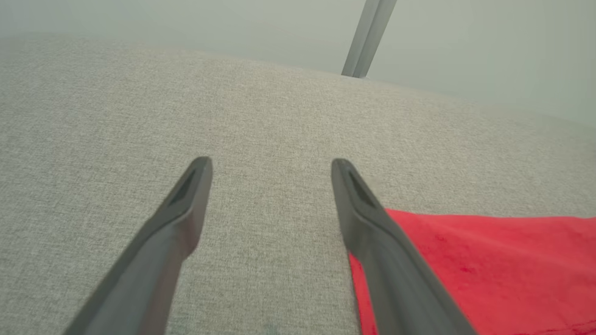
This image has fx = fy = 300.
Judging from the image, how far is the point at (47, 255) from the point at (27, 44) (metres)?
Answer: 0.336 metres
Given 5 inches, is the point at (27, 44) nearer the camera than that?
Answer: no
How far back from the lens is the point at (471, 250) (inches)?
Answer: 8.7 inches
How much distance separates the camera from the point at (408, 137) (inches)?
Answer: 13.0 inches
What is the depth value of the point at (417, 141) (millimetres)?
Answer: 328 millimetres
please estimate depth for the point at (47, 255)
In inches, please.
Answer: 6.1 inches
